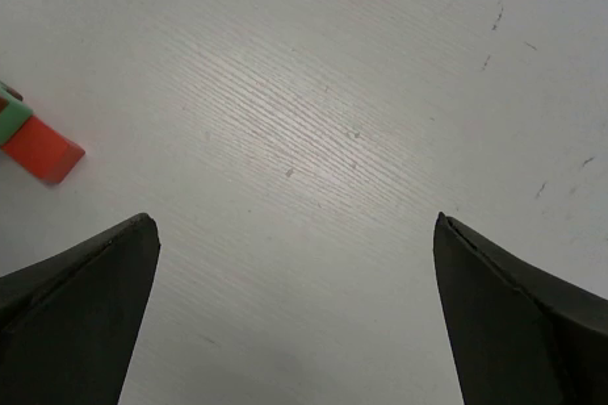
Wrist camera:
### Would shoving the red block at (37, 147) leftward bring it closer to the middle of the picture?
no

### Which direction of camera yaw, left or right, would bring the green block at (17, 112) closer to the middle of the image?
left

